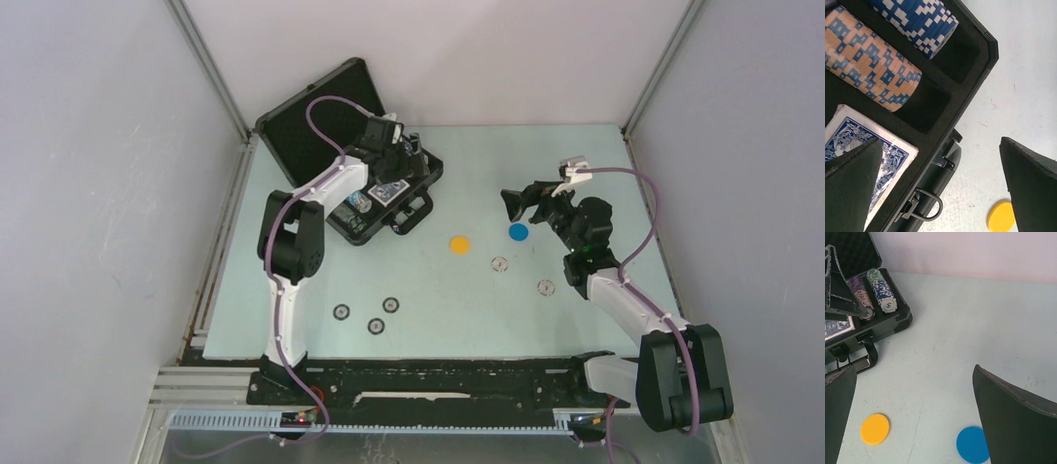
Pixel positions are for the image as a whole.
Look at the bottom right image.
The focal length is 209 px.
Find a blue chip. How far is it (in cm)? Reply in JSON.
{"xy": [973, 444], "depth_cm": 29.9}
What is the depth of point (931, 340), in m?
0.437
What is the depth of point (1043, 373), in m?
0.340
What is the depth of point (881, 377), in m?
0.409
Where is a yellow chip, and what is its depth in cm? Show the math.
Position in the image: (875, 428)
Edge pixels: (863, 441), (886, 418)
Size in the image = √((886 - 863)² + (441 - 418)²) = 33 px
Real size ≈ 5.1 cm
Depth = focal length × real size / size in the image = 209 × 5.1 / 33 = 32.3 cm
